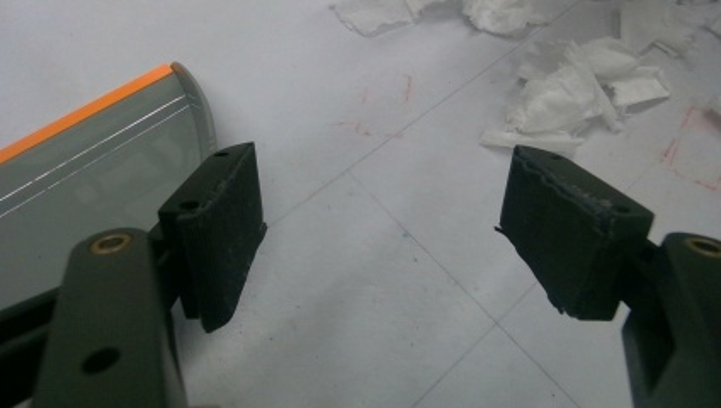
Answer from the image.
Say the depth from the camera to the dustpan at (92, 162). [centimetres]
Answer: 18.7 cm
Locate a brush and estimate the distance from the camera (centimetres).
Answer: There isn't a brush in this view.
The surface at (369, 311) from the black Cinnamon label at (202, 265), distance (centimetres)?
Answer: I can't see the black Cinnamon label here.
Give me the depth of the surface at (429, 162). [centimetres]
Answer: 17.8 cm
